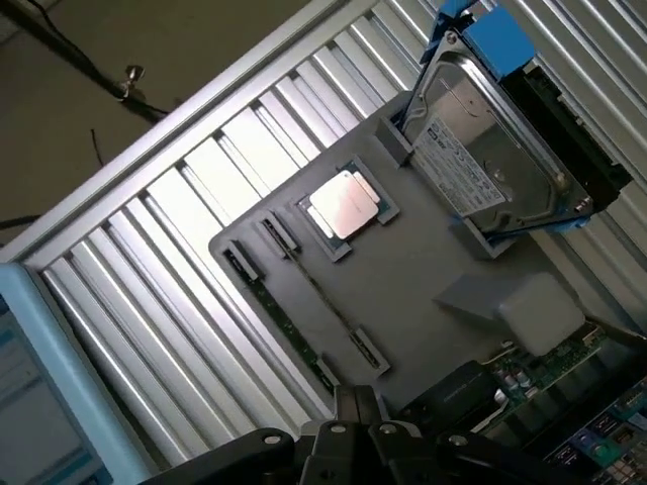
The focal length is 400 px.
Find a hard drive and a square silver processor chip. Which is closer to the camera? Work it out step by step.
Hard drive: at (481, 151), depth: about 20.2 cm
Square silver processor chip: at (345, 202), depth: about 30.0 cm
Comparison: 20.2 < 30.0
Closer to the camera: hard drive
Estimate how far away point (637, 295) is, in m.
0.312
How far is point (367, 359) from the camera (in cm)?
28.7
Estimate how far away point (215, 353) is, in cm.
31.8
